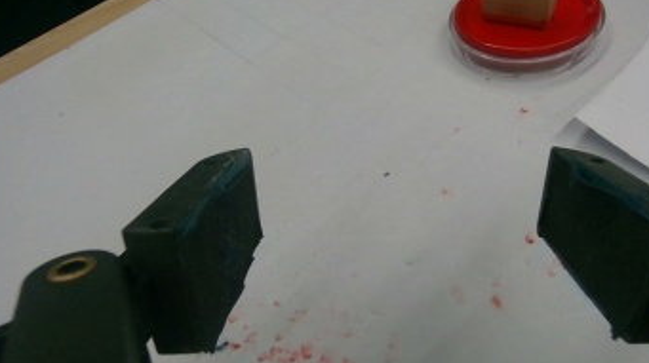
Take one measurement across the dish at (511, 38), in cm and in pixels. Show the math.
Real size ≈ 7.6 cm
Opposite edges: (452, 34), (603, 18)
Apparent size = √((603 - 452)² + (34 - 18)²) = 152 px
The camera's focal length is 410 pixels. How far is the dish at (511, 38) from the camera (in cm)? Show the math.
Depth = focal length × real size / apparent size = 410 × 7.6 / 152 = 20.5 cm
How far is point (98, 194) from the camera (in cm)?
21.8
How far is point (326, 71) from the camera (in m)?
0.244
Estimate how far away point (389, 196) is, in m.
0.184
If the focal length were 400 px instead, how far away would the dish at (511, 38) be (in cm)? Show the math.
Depth = focal length × real size / apparent size = 400 × 7.6 / 152 = 20.0 cm
